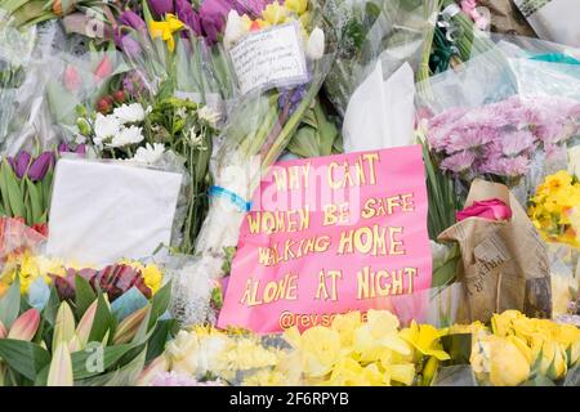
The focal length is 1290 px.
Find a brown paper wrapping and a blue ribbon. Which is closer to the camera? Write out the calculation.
Brown paper wrapping: pixel (500, 260), depth ≈ 168.1 cm
Blue ribbon: pixel (231, 197), depth ≈ 188.0 cm
Compare the depths: 168.1 < 188.0
Closer to the camera: brown paper wrapping
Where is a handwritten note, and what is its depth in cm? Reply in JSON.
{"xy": [331, 241], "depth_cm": 178.1}
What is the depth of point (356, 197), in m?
1.825
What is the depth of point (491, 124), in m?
1.859
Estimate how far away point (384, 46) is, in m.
2.054
